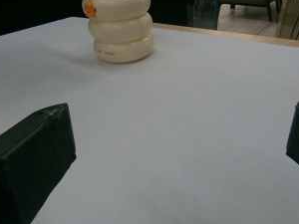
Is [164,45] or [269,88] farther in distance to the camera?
[164,45]

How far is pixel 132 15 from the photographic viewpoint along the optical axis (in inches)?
12.51

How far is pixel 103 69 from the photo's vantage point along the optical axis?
13.67 inches

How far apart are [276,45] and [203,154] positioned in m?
0.292

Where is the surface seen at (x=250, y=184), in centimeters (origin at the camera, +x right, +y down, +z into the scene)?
(7.4, 5.3, 15.3)

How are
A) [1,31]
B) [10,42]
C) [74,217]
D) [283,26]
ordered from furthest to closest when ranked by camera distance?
[283,26], [1,31], [10,42], [74,217]

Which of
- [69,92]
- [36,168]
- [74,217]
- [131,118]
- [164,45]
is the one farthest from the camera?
[164,45]

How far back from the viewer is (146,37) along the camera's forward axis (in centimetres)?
35.2

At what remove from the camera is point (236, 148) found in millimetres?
183

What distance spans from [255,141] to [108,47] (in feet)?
0.831

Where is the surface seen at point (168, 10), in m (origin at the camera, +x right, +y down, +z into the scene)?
(0.136, -0.701, 1.491)

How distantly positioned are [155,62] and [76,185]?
23.5cm

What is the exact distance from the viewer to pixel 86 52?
42.0 centimetres

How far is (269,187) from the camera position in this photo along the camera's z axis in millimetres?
149

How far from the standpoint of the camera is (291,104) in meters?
0.223

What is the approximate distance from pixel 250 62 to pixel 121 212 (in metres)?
0.279

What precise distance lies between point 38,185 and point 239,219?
122 mm

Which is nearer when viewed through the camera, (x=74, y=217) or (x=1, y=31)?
(x=74, y=217)

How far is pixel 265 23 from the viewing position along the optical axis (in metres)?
2.844

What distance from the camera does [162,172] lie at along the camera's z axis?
172 millimetres

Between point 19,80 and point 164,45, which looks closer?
point 19,80

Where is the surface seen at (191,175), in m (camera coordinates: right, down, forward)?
(0.033, 0.050, 0.166)

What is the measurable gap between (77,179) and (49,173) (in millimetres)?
111
